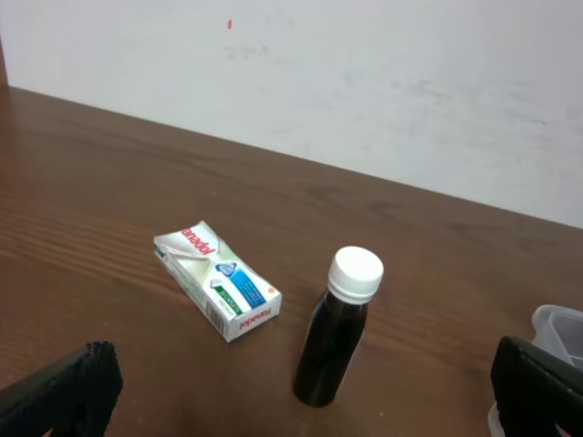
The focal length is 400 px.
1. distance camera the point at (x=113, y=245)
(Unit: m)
0.367 metres.
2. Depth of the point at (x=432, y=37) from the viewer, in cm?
50.1 centimetres.
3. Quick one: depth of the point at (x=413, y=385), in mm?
296 millimetres.
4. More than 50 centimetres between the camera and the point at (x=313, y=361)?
No.
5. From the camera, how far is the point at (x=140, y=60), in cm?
58.3 centimetres.
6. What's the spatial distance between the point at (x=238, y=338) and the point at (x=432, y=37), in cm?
44.1 centimetres.
